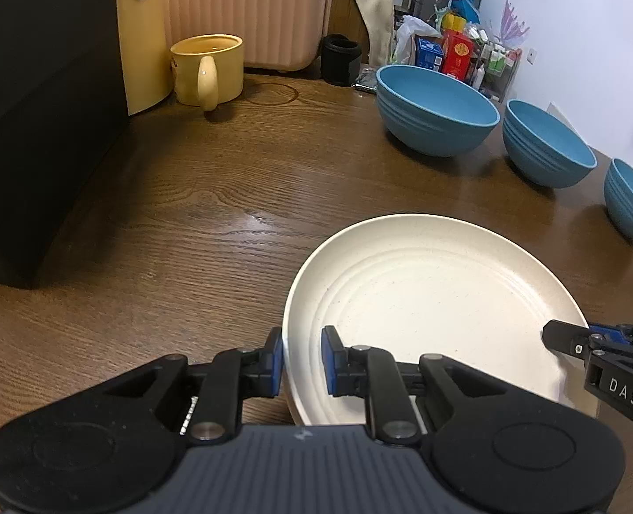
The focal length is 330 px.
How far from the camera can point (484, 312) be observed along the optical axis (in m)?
0.197

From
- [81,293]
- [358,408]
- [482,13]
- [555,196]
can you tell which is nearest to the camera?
[358,408]

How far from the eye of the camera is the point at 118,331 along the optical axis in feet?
0.633

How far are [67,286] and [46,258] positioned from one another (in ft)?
0.159

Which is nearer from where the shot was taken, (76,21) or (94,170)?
(76,21)

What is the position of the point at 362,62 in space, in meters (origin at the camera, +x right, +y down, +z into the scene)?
(0.106, -0.431, 0.633)

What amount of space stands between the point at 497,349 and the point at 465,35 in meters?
2.087

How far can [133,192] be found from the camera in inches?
10.73

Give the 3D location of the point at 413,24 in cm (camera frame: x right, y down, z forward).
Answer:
(65.1, -151.2, 168.7)

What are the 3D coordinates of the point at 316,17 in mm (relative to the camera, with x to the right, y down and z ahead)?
(3, -337, 374)

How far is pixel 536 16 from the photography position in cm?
117.3

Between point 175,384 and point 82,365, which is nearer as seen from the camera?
point 175,384

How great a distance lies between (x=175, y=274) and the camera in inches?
8.91

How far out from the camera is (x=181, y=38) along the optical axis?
0.399 meters

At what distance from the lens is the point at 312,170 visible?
0.314m

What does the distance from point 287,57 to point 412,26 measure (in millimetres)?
1881

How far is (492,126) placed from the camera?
0.285m

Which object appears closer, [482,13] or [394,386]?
[394,386]

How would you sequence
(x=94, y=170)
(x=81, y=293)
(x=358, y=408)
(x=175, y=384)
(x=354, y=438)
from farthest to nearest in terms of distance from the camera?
(x=94, y=170) → (x=81, y=293) → (x=358, y=408) → (x=175, y=384) → (x=354, y=438)

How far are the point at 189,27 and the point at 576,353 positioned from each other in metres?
0.588

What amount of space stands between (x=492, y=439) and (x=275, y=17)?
1.639ft

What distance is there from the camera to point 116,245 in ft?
0.770

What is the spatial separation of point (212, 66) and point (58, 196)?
217 mm
